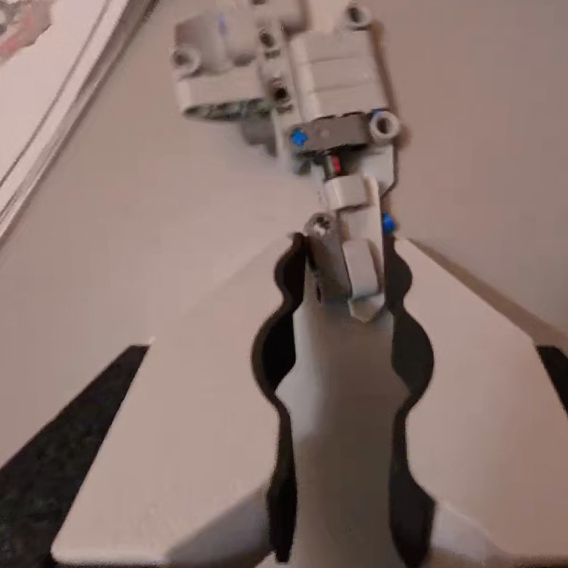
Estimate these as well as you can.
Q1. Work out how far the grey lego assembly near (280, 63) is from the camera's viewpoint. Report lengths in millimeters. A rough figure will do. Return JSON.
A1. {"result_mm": 149}

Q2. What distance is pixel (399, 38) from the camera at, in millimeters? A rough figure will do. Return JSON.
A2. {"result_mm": 157}

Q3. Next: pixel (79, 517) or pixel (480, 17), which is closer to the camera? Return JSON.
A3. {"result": "pixel (79, 517)"}

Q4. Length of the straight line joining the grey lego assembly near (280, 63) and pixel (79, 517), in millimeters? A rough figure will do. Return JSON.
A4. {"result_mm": 121}

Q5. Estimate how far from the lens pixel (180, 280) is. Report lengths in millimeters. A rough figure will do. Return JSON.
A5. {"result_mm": 170}

